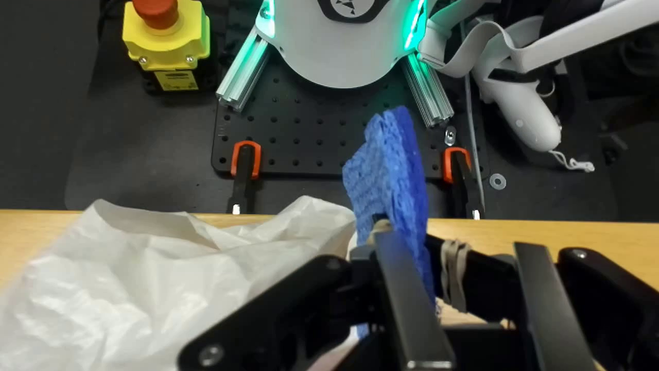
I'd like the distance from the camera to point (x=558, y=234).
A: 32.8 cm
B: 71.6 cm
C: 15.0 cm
A
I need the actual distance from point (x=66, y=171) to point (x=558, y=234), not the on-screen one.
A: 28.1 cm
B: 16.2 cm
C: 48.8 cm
C
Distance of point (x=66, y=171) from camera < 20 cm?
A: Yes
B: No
B
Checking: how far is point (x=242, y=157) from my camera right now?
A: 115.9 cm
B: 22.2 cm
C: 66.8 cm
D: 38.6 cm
D
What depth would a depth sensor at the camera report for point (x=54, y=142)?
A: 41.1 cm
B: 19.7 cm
A
